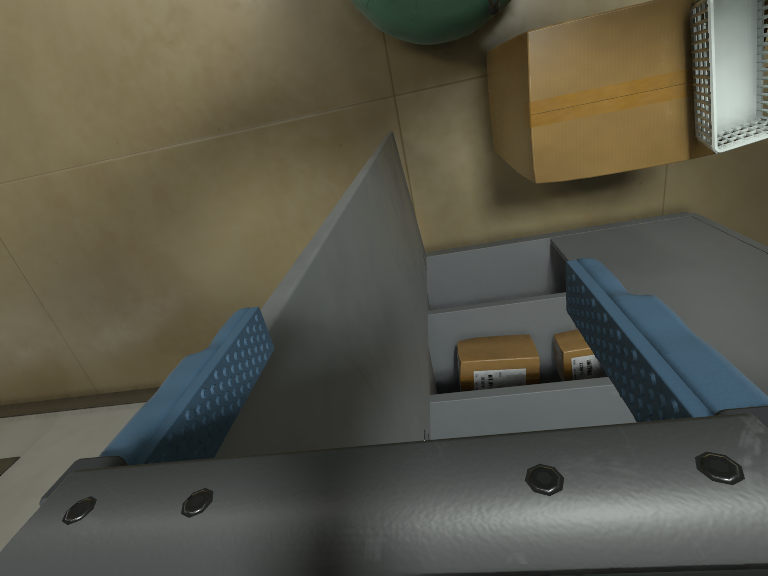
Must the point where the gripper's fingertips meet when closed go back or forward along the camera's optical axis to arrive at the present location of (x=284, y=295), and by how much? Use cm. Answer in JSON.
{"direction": "forward", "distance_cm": 12.5}

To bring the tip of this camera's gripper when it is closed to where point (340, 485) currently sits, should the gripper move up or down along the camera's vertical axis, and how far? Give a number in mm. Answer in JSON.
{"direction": "down", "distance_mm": 21}

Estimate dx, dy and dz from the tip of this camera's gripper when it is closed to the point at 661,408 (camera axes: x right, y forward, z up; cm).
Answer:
(4.9, -6.7, -1.7)

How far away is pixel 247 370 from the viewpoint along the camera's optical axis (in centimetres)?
14.2

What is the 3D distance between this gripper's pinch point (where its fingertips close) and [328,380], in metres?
0.177

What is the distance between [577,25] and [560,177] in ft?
0.850

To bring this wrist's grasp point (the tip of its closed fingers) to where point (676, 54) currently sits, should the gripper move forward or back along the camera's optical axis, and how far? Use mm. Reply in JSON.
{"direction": "forward", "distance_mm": 564}

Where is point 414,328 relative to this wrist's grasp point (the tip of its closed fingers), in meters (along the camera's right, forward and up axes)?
(0.049, 0.631, -0.070)

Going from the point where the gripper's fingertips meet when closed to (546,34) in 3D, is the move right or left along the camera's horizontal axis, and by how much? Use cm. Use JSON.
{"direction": "right", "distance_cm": 27.6}

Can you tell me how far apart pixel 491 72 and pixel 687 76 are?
1.704ft

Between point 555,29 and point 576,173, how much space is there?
0.848ft

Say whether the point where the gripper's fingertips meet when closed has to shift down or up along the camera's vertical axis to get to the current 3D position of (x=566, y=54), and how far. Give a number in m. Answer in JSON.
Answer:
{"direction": "up", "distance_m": 0.422}

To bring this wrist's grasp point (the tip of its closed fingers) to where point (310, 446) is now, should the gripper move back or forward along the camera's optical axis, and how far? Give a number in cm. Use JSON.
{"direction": "forward", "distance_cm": 10.5}

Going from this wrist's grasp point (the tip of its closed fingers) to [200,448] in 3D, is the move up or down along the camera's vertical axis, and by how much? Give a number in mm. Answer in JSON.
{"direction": "down", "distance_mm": 36}

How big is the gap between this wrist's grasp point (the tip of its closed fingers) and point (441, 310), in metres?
0.991

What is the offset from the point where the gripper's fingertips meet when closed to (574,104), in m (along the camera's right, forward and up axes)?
(0.345, 0.611, 0.348)

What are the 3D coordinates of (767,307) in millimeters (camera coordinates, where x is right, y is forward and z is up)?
(763, 819, -39)

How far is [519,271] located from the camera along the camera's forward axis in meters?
1.415

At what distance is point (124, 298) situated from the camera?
167.8cm

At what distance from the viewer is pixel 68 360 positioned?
1852 mm
